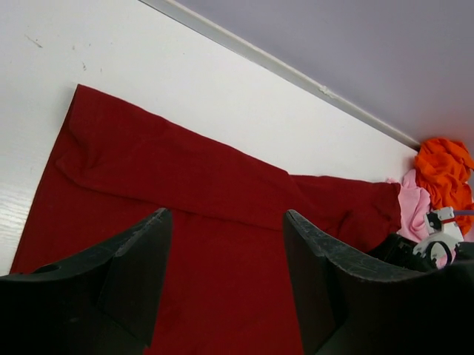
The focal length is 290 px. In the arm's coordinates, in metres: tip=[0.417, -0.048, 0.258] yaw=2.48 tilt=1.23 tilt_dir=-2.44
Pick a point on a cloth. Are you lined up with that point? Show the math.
Cloth: pixel (122, 163)
Spot straight below the gripper: (135, 243)
Gap right in the picture ≈ -0.027 m
Gap up in the picture ≈ 0.096 m
Picture right, in the arm's axes = (cos(yaw), sin(yaw)) = (cos(2.48), sin(2.48)) = (-0.789, 0.614)
Picture up, in the arm's axes = (-sin(yaw), cos(yaw)) = (-0.614, -0.789)
Move = gap right * picture right + gap up * picture up = -0.027 * (-0.789, 0.614) + 0.096 * (-0.614, -0.789) = (-0.038, -0.092) m
Target = tip + move = (0.417, -0.048) + (-0.038, -0.092) = (0.379, -0.140) m
Length of the move = sqrt((-0.038)^2 + (-0.092)^2) = 0.100 m
Lined up (within 0.02 m)? 0.100 >= 0.02, so no
